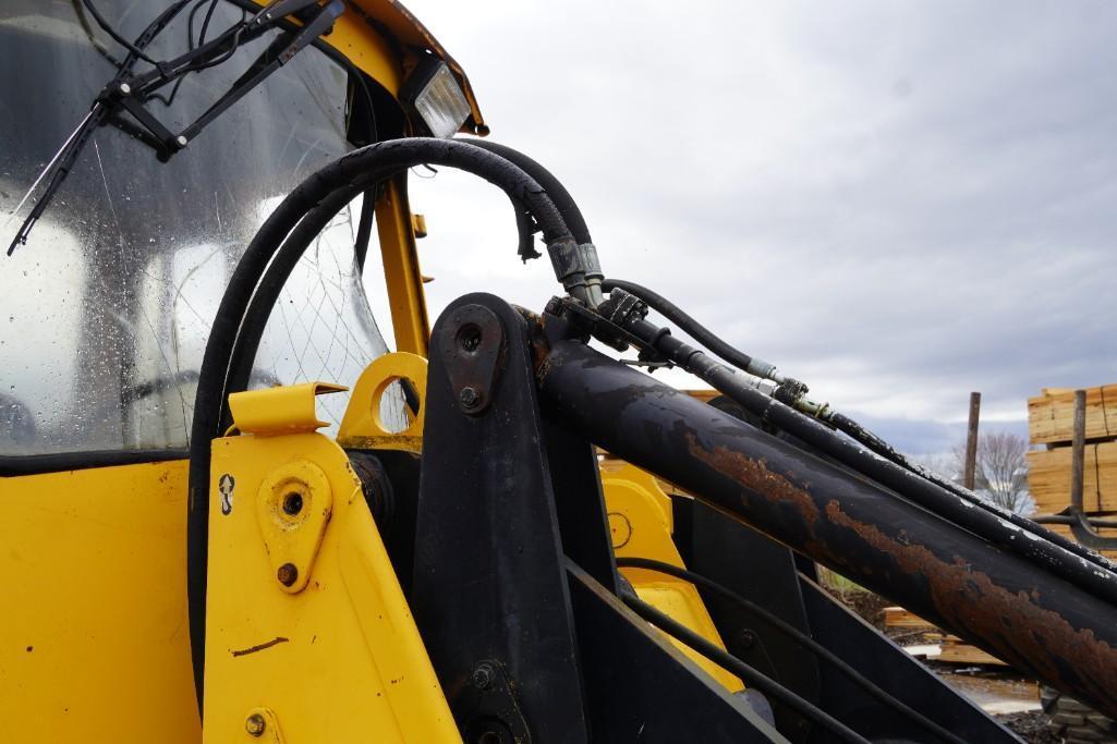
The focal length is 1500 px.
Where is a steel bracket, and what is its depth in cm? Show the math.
Position in the image: (294, 521)
Edge pixels: (288, 594), (299, 461)
Apparent size = sqrt((299 - 288)^2 + (594 - 461)^2) = 133 px
True size ≈ 15.8 cm
Depth = focal length * true size / apparent size = 1500 * 15.8 / 133 = 178.2 cm
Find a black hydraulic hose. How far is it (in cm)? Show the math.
Position in the image: (250, 276)
Edge pixels: (195, 687), (428, 142)
Apparent size = sqrt((428 - 195)^2 + (687 - 142)^2) = 593 px
True size ≈ 76.8 cm
Depth = focal length * true size / apparent size = 1500 * 76.8 / 593 = 194.3 cm
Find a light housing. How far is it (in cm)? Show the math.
Position in the image: (437, 98)
Edge pixels: (421, 63), (453, 133)
Apparent size = sqrt((453 - 421)^2 + (133 - 63)^2) = 77 px
True size ≈ 14.8 cm
Depth = focal length * true size / apparent size = 1500 * 14.8 / 77 = 288.3 cm
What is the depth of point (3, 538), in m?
1.902
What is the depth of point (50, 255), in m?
2.084
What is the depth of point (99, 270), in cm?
212.7
